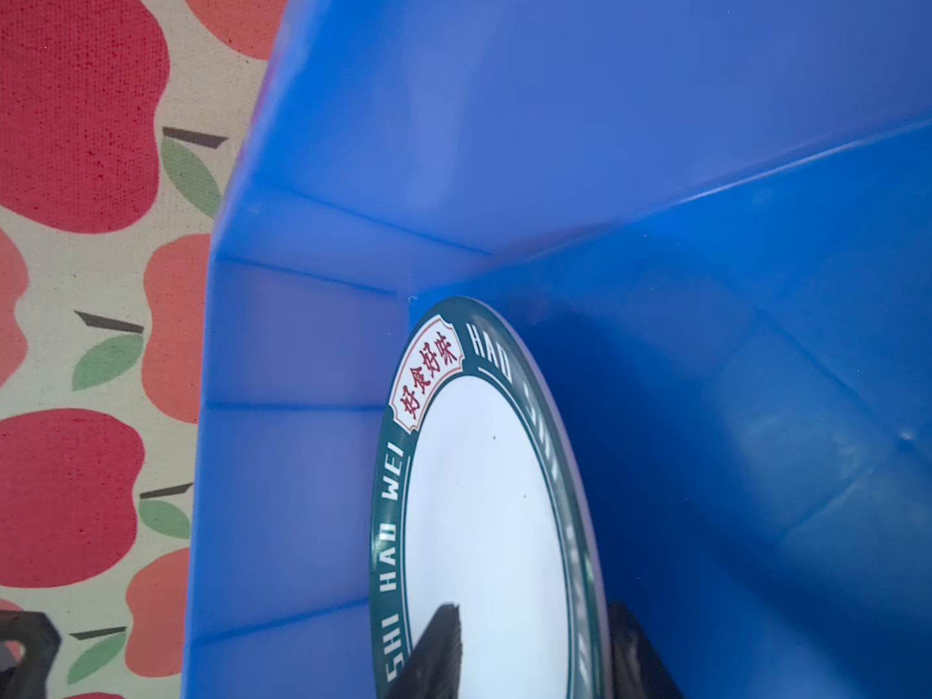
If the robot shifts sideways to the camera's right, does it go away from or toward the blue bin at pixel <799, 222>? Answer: toward
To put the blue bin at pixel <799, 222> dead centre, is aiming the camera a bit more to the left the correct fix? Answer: no
